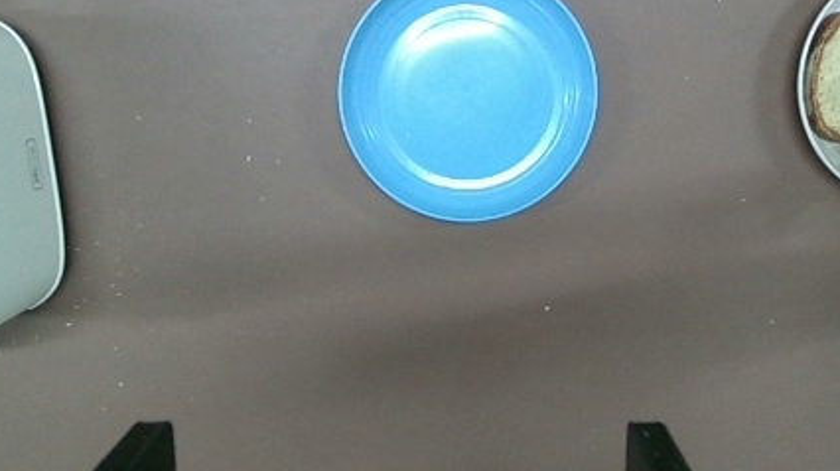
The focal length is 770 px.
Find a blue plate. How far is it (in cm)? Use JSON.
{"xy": [470, 81], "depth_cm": 60.0}
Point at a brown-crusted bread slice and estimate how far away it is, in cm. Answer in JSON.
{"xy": [837, 115], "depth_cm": 60.3}
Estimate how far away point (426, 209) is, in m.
0.60
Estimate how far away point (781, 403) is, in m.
0.65
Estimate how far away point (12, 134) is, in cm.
53.4
